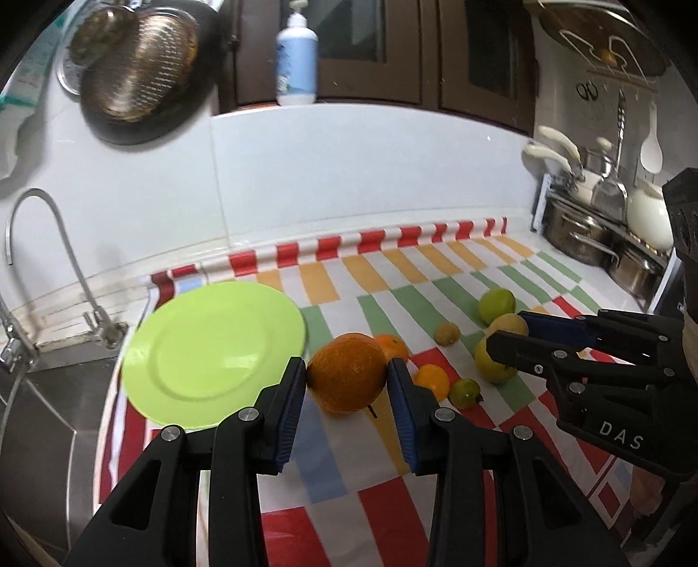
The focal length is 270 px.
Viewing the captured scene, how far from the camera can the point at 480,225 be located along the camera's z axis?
1.647ft

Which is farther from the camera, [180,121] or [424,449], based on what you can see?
[180,121]

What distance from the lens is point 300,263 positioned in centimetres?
42.0

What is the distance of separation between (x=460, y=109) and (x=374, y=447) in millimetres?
609

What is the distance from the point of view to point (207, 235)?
36.3cm

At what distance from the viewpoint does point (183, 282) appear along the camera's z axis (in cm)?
36.7

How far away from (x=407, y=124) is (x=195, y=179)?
1.103 feet

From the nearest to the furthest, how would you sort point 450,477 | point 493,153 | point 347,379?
1. point 450,477
2. point 347,379
3. point 493,153

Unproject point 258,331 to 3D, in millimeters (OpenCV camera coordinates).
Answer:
(-99, 39, 290)

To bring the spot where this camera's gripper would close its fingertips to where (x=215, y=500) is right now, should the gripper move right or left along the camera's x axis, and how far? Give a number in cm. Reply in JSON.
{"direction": "left", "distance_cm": 2.9}

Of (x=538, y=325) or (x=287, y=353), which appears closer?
(x=538, y=325)

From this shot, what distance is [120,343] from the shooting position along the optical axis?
0.287 meters

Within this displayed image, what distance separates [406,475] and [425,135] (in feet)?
1.539

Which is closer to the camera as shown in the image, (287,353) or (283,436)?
(283,436)

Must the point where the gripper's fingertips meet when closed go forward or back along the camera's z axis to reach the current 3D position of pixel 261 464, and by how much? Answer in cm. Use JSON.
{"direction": "back", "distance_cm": 6.7}

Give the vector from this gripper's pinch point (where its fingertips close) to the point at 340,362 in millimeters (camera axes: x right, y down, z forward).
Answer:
(-2, -7, -18)

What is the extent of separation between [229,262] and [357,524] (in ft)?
1.193

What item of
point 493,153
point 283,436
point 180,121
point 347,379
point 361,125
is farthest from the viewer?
point 493,153

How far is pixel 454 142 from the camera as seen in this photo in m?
0.403

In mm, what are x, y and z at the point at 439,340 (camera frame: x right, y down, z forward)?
(100, 47, 272)

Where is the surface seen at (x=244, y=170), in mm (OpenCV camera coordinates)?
(-144, -179, 330)

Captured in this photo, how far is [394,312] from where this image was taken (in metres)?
0.323

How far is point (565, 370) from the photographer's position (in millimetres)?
83

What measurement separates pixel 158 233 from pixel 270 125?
0.759 feet

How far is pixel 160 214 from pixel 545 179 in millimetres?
805

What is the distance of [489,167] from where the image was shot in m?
0.455

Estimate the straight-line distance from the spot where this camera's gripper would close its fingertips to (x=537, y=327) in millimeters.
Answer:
121
